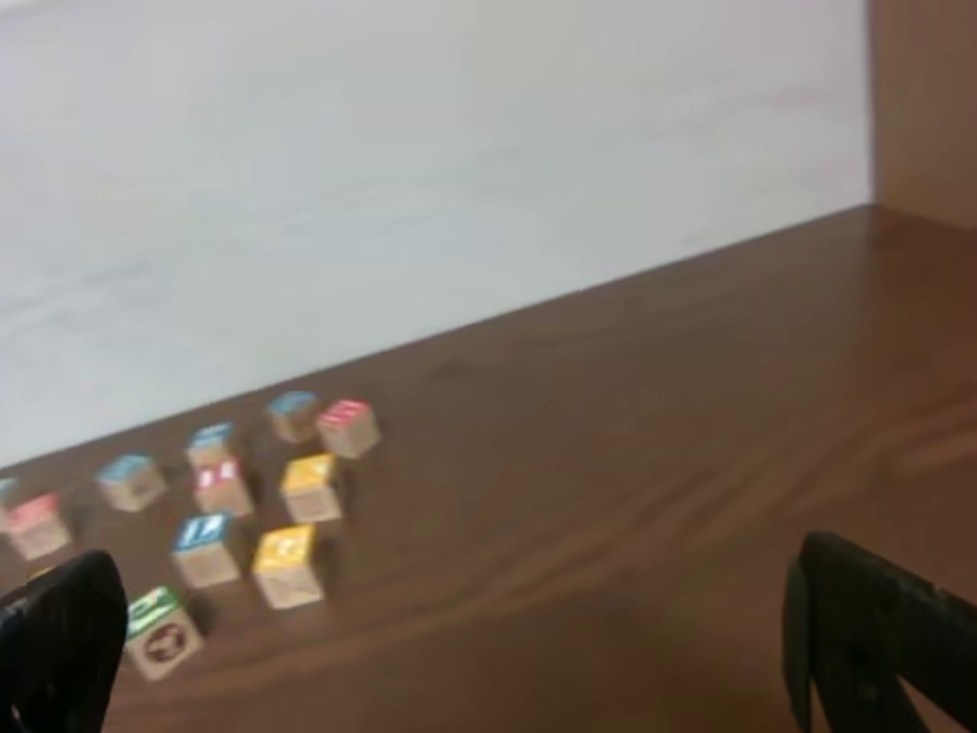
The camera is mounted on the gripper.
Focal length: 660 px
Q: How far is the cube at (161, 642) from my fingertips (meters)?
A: 0.308
